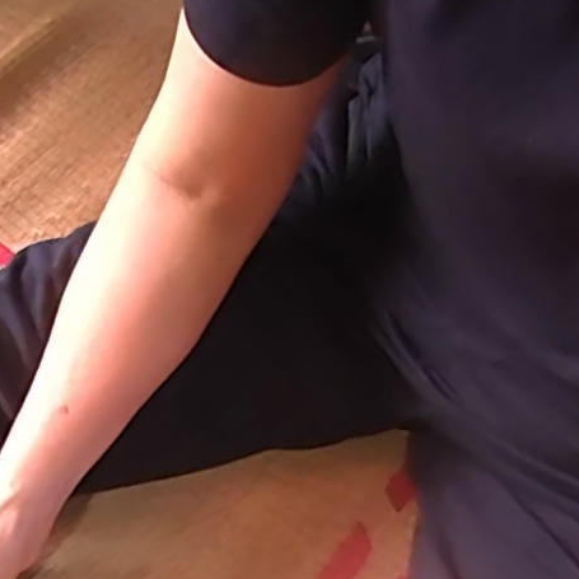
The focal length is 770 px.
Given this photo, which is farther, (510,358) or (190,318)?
(190,318)

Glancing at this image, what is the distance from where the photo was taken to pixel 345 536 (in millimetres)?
520

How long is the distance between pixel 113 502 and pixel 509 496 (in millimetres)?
241

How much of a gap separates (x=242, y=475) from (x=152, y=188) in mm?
225

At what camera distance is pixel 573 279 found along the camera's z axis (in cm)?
29.2

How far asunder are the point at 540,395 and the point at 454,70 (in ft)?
0.612

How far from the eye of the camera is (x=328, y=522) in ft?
1.710

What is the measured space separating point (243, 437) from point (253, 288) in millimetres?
94

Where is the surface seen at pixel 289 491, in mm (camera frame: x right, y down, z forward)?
(-2, 137, 522)

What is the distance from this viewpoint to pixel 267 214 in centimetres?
41.3

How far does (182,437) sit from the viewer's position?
47.2 centimetres

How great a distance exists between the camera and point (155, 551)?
1.606 feet

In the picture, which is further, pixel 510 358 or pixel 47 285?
pixel 47 285

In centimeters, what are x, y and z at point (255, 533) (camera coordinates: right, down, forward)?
(-2.4, 16.2, 50.7)

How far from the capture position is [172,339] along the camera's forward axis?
41.1 centimetres

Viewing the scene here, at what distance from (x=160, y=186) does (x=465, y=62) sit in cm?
17.7

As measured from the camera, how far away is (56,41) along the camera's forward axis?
647 millimetres

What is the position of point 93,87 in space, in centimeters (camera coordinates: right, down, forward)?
(-16.6, -17.0, 64.0)

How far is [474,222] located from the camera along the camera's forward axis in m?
0.308
